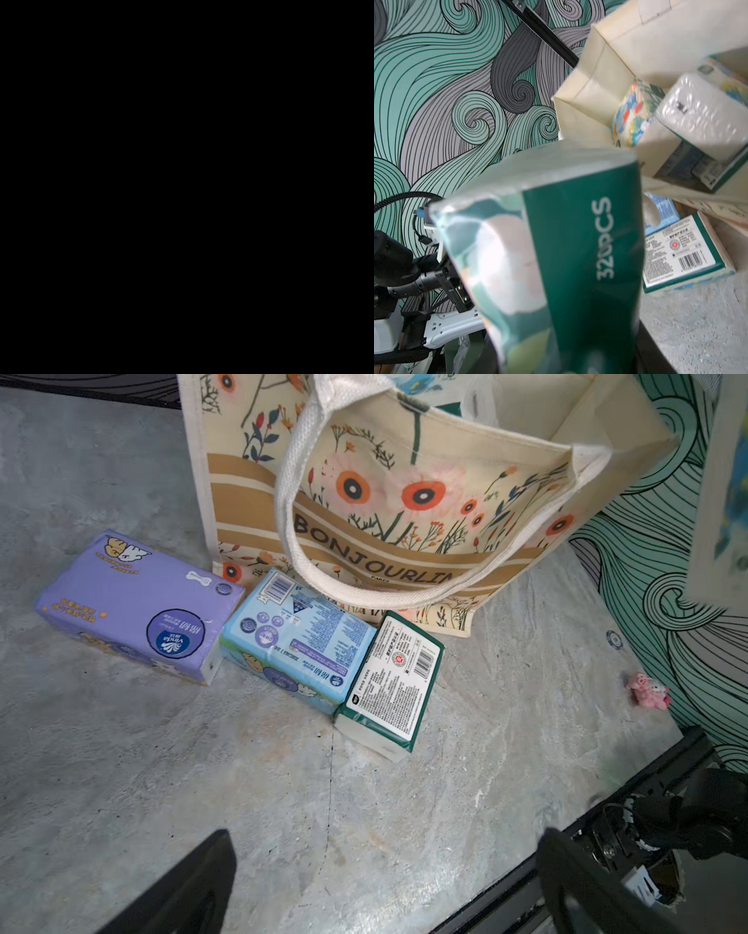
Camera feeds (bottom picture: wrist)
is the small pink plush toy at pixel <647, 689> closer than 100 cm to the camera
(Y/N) Y
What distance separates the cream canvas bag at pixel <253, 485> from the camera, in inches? Approximately 11 in.
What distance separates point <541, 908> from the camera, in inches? Roughly 14 in.
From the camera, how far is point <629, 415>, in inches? Depth: 10 in.
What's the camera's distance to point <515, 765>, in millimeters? Its depth is about 425 mm.
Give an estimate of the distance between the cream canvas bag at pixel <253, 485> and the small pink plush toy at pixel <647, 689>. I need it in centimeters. I'd say 68 cm.
